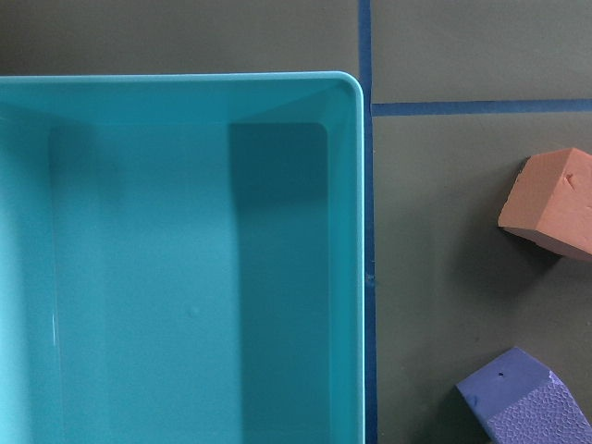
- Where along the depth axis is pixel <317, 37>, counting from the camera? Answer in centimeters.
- 33.7cm.
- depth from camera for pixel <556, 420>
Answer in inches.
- 11.8in.
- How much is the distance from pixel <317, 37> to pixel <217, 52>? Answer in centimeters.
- 7.9cm.
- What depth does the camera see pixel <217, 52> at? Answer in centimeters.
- 33.7cm.
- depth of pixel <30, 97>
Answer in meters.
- 0.263m.
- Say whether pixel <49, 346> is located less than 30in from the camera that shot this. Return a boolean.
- True
